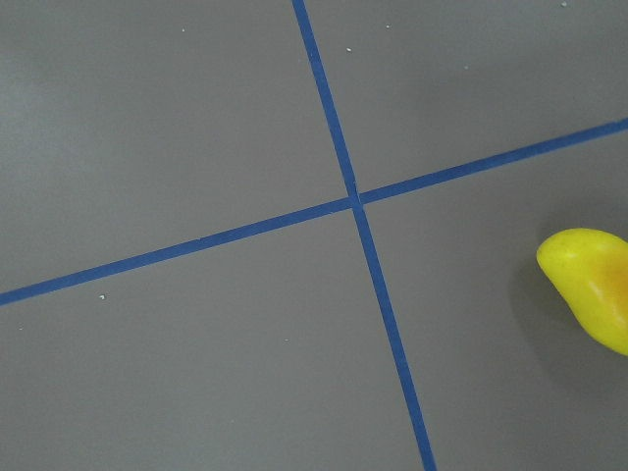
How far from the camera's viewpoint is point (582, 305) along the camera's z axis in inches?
13.84

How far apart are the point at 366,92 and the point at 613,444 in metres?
0.364

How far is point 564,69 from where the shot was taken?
0.391 metres

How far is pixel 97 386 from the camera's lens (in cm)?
39.2

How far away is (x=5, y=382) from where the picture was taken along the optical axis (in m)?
0.394

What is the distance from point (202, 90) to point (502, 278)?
30.5 centimetres

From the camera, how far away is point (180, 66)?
1.308ft

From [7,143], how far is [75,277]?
133 millimetres

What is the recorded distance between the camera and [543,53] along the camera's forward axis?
1.286ft

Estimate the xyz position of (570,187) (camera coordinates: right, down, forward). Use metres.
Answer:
(0.219, -0.042, 0.389)

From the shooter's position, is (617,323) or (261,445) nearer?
(617,323)

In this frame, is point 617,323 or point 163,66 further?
point 163,66

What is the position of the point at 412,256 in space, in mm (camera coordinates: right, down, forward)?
(84, 16, 390)

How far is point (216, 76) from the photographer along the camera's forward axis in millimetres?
398

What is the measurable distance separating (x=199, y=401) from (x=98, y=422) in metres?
0.089

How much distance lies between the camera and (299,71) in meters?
0.396
